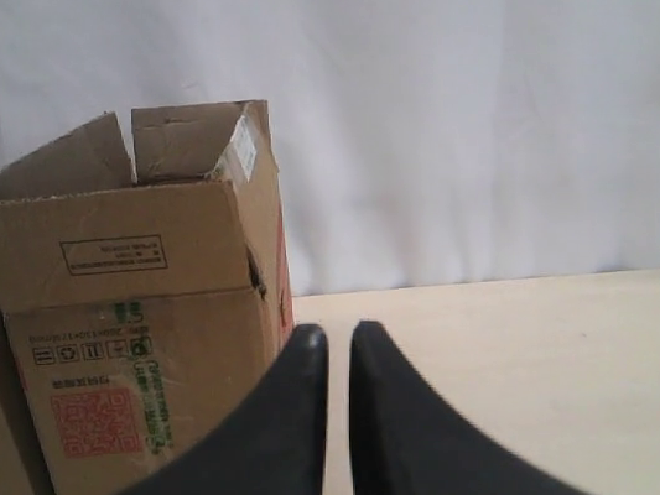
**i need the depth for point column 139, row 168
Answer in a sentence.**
Point column 139, row 168 is at a depth of 55cm.

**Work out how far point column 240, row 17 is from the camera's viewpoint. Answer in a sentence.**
Relative to the camera, point column 240, row 17 sits at a depth of 59cm.

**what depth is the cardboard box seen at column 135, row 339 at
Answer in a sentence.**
The camera is separated from the cardboard box seen at column 135, row 339 by 32cm.

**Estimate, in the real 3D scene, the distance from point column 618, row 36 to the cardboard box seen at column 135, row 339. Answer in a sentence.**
A straight line from point column 618, row 36 to the cardboard box seen at column 135, row 339 would be 55cm long.

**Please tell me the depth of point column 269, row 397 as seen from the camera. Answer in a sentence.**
The distance between the lens and point column 269, row 397 is 9cm.

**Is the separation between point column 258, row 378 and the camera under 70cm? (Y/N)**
Y

